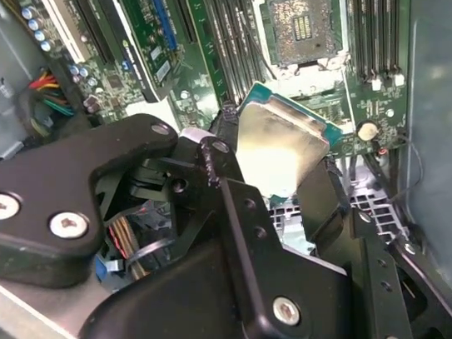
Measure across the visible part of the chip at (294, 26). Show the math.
Actual size ≈ 4.9 cm
Edges: (273, 30), (330, 21)
Size in the image = √((330 − 273)² + (30 − 21)²) = 58 px
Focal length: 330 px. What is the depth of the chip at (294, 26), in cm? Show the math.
Distance from the camera = focal length × actual size ÷ size in the image = 330 × 4.9 ÷ 58 = 27.9 cm
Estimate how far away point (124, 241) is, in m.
0.335
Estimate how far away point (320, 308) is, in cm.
7.5
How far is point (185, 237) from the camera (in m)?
0.099
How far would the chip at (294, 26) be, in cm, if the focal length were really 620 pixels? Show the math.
Distance from the camera = focal length × actual size ÷ size in the image = 620 × 4.9 ÷ 58 = 52.4 cm
